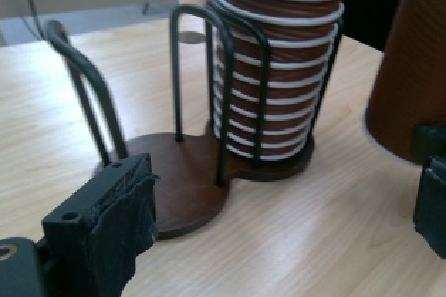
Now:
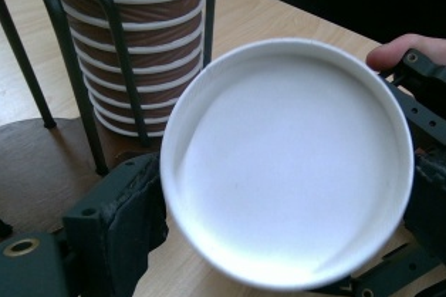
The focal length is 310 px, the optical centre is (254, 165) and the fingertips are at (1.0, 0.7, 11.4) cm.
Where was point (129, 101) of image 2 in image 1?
[255, 126]
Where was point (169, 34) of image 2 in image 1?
[301, 74]
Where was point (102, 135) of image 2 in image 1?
[225, 153]
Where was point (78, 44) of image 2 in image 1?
[223, 75]
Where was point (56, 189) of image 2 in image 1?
[182, 193]
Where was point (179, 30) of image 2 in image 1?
[309, 71]
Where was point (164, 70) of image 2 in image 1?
[289, 103]
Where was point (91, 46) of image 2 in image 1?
[234, 77]
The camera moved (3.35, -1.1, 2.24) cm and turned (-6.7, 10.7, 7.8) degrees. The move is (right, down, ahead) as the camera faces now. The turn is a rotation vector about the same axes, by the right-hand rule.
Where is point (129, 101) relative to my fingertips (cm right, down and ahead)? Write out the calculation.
In image 1: (255, 126)
Lens distortion: small
Without the rotation = (255, 126) rotated by (6.7, -10.7, -7.8) degrees = (188, 92)
Parallax in x = 188 - 129 = 59 px
Pixels from centre = 188 - 254 = -66 px
Depth = (focal length * move right - pixels from centre * move ahead) / parallax = (310 * 3.35 - (-66) * 2.24) / 59 = (1038.5 - (-147.84)) / 59 = 1186.34 / 59 = 20.1 cm
Right of the camera = (x - centre x) * depth / focal length = (129 - 254) * 20.1 / 310 = -8.1 cm
Down from the camera = (y - centre y) * depth / focal length = (101 - 165) * 20.1 / 310 = -4.1 cm
From the fingertips = (right, down, depth) - fingertips = (-8.1, -4.1, 20.1) - (1.0, 0.7, 11.4) = (-9.1, -4.8, 8.7) cm
Between the fingers? no
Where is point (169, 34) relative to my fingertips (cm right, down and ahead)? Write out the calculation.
In image 1: (301, 74)
Lens distortion: small
Without the rotation = (301, 74) rotated by (6.7, -10.7, -7.8) degrees = (228, 32)
Parallax in x = 228 - 169 = 59 px
Pixels from centre = 228 - 254 = -26 px
Depth = (focal length * move right - pixels from centre * move ahead) / parallax = (310 * 3.35 - (-26) * 2.24) / 59 = (1038.5 - (-58.24)) / 59 = 1096.74 / 59 = 18.6 cm
Right of the camera = (x - centre x) * depth / focal length = (169 - 254) * 18.6 / 310 = -5.1 cm
Down from the camera = (y - centre y) * depth / focal length = (34 - 165) * 18.6 / 310 = -7.9 cm
From the fingertips = (right, down, depth) - fingertips = (-5.1, -7.9, 18.6) - (1.0, 0.7, 11.4) = (-6.1, -8.6, 7.2) cm
Between the fingers? no
